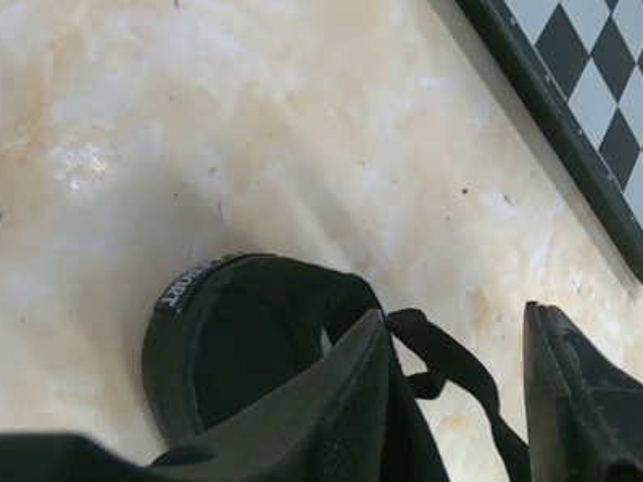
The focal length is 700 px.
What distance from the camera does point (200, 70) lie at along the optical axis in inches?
9.62

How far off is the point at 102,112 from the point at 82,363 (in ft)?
0.25

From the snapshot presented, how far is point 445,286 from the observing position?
31.5 cm

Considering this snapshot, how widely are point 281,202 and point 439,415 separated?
0.12 metres

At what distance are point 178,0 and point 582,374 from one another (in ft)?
0.62

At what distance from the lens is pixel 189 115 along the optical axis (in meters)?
0.24

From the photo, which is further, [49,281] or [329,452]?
[49,281]

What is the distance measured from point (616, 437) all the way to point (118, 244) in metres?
0.18

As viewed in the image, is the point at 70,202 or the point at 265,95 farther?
the point at 265,95

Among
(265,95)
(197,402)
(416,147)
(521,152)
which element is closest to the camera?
(197,402)

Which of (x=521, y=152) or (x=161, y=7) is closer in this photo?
(x=161, y=7)

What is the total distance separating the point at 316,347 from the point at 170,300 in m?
0.06

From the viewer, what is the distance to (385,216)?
0.961 feet

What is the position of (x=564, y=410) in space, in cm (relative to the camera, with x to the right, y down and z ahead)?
(3.4, 2.4, 9.5)

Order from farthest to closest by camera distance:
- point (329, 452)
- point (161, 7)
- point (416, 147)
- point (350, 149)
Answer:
point (416, 147)
point (350, 149)
point (161, 7)
point (329, 452)

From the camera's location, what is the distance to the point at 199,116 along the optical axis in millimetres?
244

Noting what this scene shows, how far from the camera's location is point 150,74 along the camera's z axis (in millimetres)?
235

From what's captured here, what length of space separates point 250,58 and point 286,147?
33 mm

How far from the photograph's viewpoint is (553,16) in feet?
1.09

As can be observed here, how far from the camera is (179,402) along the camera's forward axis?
0.21m

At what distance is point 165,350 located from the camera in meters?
0.22

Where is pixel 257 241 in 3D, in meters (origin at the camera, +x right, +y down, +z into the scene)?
(-0.022, 0.000, 0.257)

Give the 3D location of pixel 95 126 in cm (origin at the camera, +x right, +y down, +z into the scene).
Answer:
(-6.6, -3.4, 22.5)
